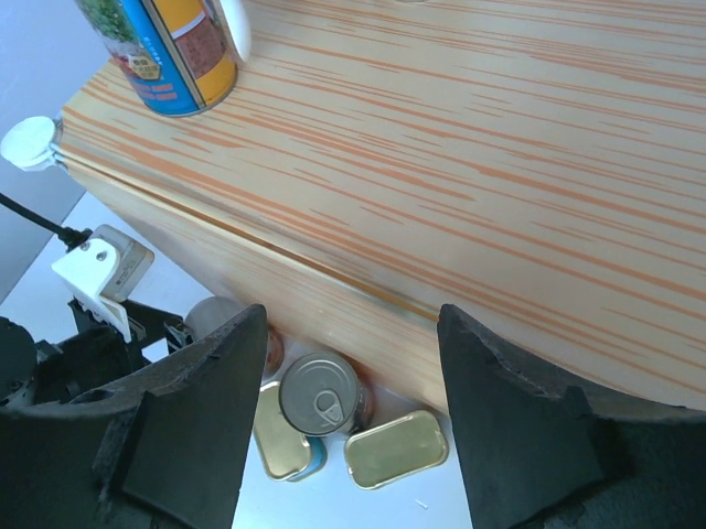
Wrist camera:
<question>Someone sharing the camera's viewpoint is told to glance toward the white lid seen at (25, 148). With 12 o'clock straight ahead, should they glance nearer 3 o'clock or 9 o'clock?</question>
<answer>9 o'clock</answer>
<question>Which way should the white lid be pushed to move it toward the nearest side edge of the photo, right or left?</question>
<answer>left</answer>
